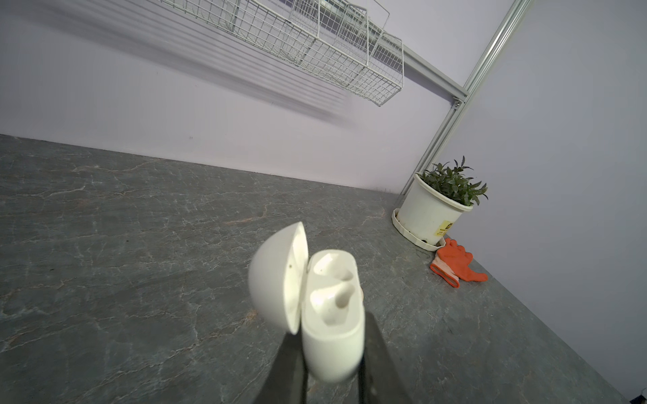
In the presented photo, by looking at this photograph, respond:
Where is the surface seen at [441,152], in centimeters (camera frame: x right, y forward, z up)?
(43.8, 87.8, 17.0)

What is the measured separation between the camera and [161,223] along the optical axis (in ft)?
1.124

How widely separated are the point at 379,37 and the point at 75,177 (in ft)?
2.053

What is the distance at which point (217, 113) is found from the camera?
0.507 m

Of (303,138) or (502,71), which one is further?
(502,71)

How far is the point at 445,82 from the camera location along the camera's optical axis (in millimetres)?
711

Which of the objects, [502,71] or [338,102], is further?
[502,71]

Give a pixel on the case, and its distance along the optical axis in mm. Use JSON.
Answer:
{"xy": [332, 335], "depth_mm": 65}

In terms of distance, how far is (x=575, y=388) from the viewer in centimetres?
41.3

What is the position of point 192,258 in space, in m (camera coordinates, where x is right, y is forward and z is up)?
(-0.188, 0.317, -0.077)

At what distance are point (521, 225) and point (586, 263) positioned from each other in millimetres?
148

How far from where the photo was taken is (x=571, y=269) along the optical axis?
58.0 cm

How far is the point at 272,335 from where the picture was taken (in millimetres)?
277

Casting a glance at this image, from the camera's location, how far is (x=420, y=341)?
0.360 metres

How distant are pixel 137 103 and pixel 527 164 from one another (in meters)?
0.980

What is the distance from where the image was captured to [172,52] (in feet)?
1.388

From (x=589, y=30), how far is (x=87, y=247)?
1.110 meters

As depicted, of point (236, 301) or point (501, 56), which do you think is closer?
point (236, 301)
